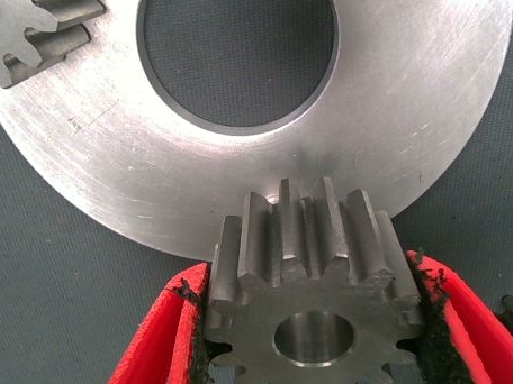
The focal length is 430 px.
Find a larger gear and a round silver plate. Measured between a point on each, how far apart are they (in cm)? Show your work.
Larger gear: pixel (314, 301), depth ≈ 7.6 cm
Round silver plate: pixel (159, 174), depth ≈ 12.3 cm
Offset in the image plane ≈ 4.4 cm
Depth offset = 12.3 − 7.6 = 4.7 cm
Straight-line distance = √(offset in the image plane² + depth offset²) = √(4.4² + 4.7²) = 6.4 cm
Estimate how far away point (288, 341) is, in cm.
8.5
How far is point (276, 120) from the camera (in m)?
0.123
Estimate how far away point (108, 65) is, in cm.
11.0
